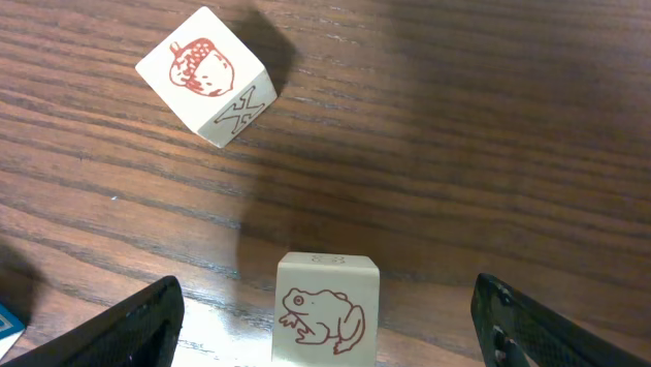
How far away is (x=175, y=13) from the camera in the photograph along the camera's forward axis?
13.6 cm

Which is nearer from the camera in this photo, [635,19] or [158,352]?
[158,352]

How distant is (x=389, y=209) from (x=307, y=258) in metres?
0.039

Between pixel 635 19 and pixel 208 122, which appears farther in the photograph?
pixel 635 19

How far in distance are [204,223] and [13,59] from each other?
105mm

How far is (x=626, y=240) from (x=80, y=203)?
0.212 m

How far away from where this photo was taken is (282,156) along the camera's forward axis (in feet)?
0.430

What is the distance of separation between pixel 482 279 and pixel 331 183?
62mm

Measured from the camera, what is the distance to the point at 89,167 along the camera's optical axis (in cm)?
13.1

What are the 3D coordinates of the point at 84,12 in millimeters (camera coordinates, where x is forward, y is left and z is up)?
(136, 100, 71)

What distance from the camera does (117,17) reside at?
0.136 meters

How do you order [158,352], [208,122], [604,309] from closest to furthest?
[158,352] < [208,122] < [604,309]

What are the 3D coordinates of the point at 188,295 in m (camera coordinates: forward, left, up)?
(0.127, 0.052, -0.042)

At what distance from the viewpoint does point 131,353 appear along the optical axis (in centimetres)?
7.3

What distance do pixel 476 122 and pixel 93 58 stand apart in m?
0.157

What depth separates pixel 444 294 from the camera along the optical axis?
127 millimetres

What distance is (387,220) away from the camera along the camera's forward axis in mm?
129

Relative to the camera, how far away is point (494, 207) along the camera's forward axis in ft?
0.425

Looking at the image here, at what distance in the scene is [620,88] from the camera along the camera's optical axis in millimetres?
134

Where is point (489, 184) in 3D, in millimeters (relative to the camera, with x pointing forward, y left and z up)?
(130, -64, 0)

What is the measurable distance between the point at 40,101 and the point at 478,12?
182mm

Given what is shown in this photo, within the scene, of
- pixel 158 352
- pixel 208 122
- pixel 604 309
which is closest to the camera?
pixel 158 352

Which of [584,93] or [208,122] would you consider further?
[584,93]
